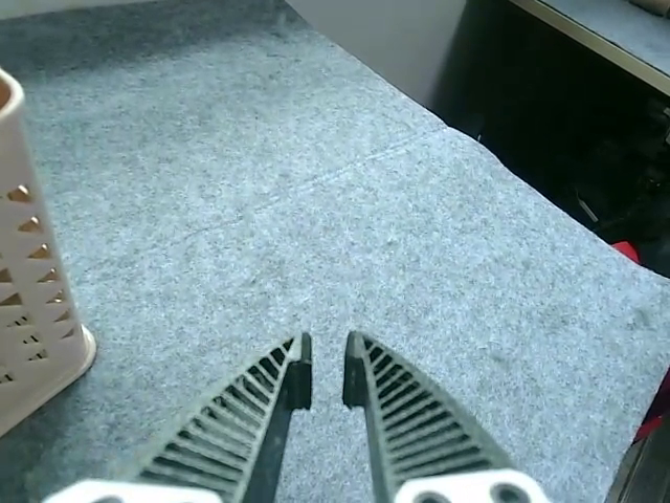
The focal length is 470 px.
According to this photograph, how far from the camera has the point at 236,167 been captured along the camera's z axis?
0.365 m

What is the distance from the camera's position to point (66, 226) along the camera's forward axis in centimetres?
29.8

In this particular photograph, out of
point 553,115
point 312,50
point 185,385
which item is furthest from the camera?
point 553,115

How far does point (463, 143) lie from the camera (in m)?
0.458

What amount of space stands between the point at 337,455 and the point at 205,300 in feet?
0.391

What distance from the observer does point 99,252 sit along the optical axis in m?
0.293

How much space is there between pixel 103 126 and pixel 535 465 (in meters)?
0.375

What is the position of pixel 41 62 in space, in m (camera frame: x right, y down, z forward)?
(-0.252, -0.155, 0.386)

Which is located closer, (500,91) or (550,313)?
(550,313)

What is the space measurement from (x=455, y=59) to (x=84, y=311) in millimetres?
1028

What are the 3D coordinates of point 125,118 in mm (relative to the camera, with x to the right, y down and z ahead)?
(-174, -103, 368)

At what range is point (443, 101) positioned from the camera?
1190 millimetres

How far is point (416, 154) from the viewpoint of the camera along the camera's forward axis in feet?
1.408

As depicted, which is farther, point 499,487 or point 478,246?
point 478,246

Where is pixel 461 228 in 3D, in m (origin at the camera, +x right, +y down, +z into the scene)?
(0.091, -0.018, 0.382)

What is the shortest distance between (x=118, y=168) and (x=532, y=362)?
315mm

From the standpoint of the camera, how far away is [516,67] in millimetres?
1277

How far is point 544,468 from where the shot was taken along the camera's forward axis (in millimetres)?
271

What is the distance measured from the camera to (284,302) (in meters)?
0.301

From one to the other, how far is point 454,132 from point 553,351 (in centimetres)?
23.8

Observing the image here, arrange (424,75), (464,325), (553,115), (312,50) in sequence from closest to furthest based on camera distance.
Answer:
(464,325) < (312,50) < (424,75) < (553,115)

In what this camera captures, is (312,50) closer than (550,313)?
No

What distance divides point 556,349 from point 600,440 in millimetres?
61
